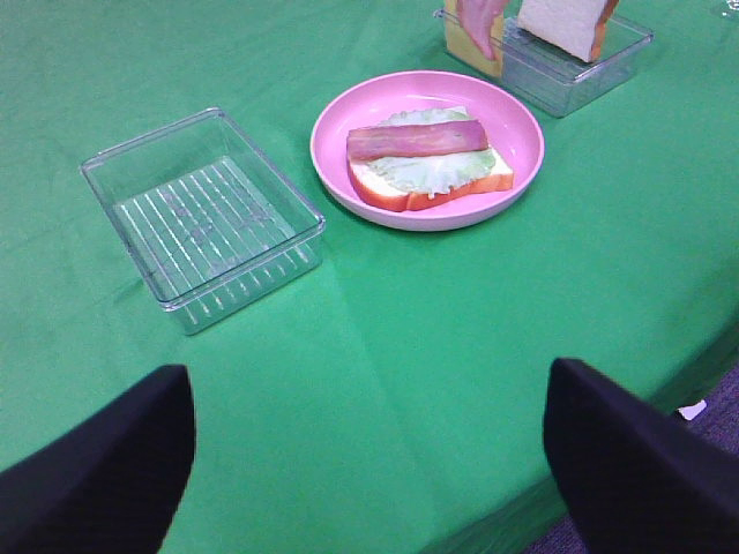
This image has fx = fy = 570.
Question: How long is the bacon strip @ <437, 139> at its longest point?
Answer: Looks like 12.6 centimetres.

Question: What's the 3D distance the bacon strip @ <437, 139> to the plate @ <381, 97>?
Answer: About 9.8 centimetres apart.

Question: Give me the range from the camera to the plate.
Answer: It's 57.9 centimetres away.

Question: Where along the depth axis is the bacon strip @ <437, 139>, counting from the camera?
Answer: Depth: 51.3 centimetres.

